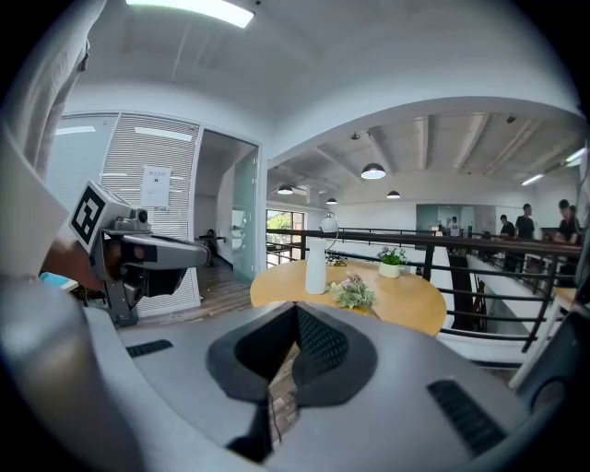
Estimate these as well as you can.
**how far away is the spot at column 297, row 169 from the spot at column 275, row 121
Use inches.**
114.3 inches

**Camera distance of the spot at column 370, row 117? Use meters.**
0.973 meters

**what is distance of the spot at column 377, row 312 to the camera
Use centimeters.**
38.0 centimeters

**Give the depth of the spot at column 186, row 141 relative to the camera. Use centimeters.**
120.1 centimeters

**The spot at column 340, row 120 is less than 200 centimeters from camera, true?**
yes

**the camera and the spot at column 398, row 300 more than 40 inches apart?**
no

